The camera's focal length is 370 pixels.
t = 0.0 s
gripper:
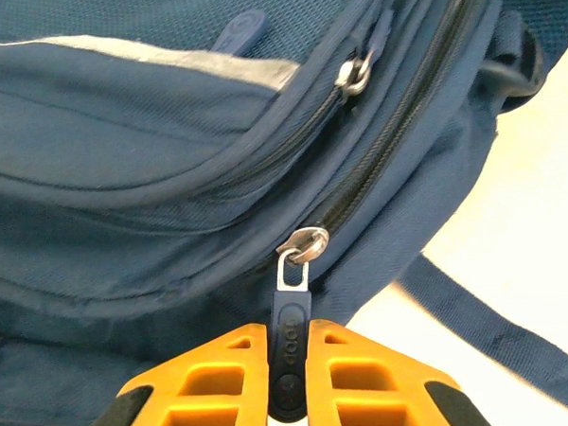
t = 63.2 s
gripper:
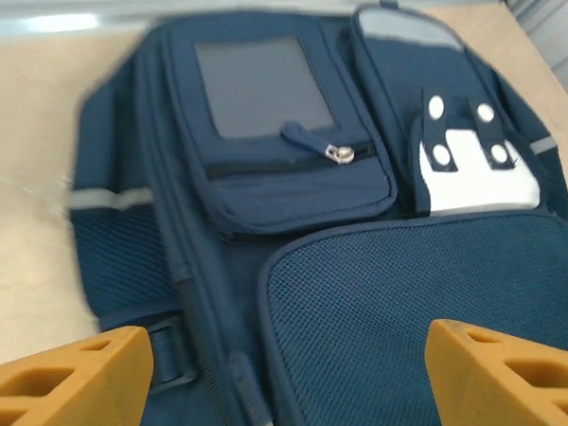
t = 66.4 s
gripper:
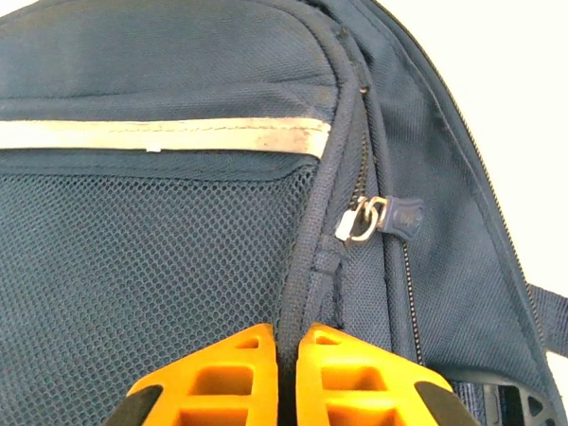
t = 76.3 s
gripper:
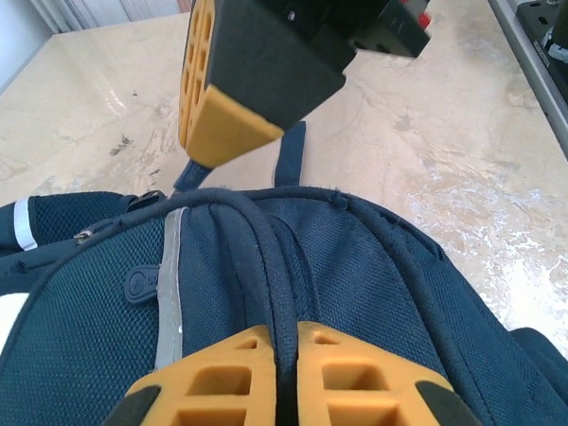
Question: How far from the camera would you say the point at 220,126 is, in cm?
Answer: Around 14.0 centimeters.

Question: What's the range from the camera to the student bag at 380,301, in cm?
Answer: Looks like 11.2 centimeters.

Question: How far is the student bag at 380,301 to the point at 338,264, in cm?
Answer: Estimated: 1.7 centimeters.

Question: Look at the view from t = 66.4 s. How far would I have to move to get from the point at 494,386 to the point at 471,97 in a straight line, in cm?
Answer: roughly 13.5 centimeters

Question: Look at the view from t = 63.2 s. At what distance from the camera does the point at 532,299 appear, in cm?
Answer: It's roughly 22.0 centimeters from the lens.

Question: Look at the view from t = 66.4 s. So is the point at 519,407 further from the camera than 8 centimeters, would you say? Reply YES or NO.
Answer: YES.

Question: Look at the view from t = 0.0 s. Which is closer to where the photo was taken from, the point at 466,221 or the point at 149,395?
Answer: The point at 149,395, it seems.

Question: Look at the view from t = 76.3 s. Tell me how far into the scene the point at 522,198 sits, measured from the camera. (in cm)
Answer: 28.3 centimeters or so.

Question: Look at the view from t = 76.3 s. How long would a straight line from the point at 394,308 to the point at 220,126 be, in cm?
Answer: I'd say 8.9 centimeters.

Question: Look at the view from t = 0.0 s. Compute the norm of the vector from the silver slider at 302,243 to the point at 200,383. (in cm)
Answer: It comes to 4.4 centimeters.

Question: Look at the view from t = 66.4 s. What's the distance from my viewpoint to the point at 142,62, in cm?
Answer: Estimated at 12.5 centimeters.

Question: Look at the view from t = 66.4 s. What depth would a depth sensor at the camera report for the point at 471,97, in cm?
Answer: Maybe 18.4 centimeters.

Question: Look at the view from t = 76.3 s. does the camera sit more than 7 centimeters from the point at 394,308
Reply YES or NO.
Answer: YES.

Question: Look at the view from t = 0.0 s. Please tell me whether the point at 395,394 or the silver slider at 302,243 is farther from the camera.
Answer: The silver slider at 302,243 is farther.

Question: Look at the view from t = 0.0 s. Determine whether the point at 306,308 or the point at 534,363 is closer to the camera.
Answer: the point at 306,308

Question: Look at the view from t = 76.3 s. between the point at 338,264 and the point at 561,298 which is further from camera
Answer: That would be the point at 561,298.

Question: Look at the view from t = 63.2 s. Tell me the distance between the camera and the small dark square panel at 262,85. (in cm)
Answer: The camera is 24.2 centimeters from the small dark square panel at 262,85.

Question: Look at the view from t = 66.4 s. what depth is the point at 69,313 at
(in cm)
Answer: Roughly 11.9 centimeters.

